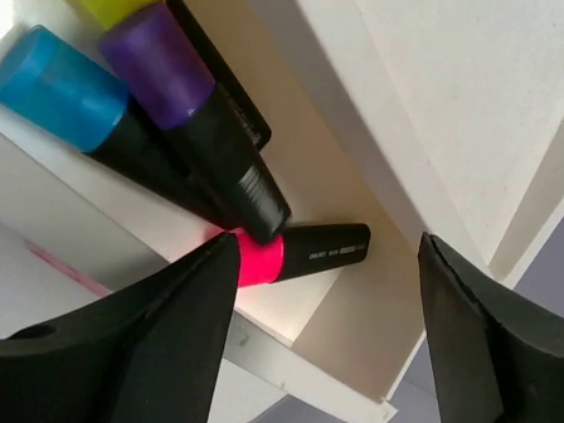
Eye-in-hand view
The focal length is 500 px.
Give me a length estimate for the purple highlighter. Use m. A rough figure will do. -> 0.10m
Test: the purple highlighter width greater than 0.01m? Yes or no? -> yes
